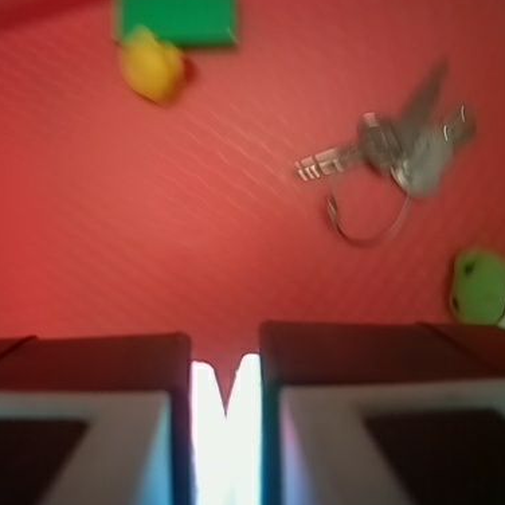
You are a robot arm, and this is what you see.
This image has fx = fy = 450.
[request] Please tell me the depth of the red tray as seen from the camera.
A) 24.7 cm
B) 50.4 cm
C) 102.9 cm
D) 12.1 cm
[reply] A)
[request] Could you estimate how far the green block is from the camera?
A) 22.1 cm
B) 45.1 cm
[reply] A)
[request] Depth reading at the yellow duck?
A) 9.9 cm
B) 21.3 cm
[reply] B)
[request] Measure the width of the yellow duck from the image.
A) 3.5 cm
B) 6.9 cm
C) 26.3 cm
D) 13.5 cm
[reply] A)
